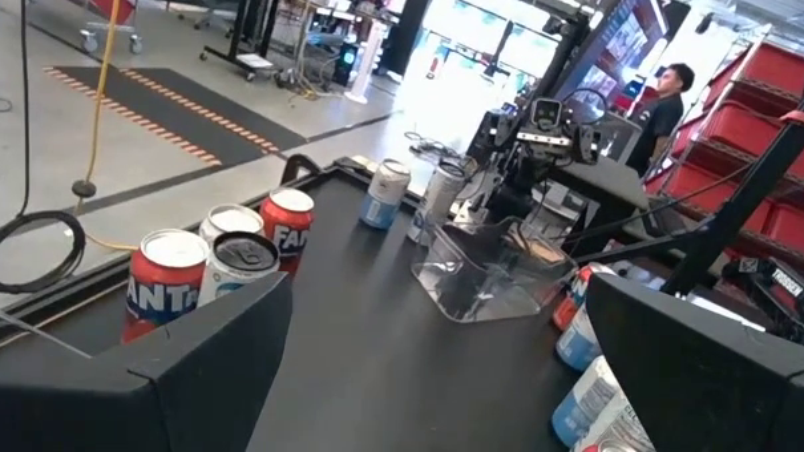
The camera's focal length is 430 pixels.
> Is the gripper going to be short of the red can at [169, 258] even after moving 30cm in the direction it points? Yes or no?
No.
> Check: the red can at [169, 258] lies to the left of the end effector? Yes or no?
Yes.
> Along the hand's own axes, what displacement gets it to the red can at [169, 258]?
Left by 21.4cm; down by 10.3cm; forward by 23.4cm.
